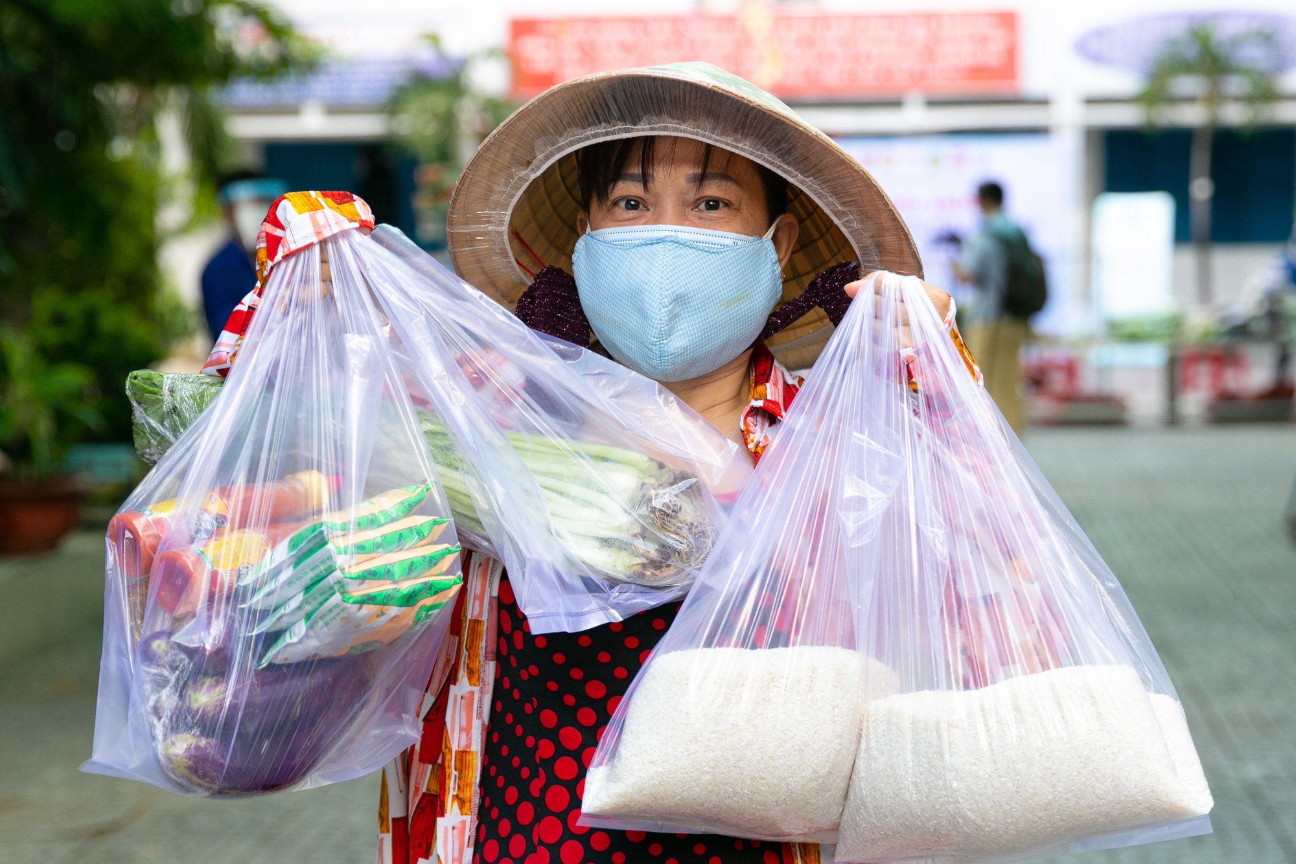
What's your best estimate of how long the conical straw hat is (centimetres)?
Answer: 34 cm
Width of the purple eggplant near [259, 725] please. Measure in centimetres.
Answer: 8 cm
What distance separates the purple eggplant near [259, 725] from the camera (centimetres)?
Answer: 121 cm
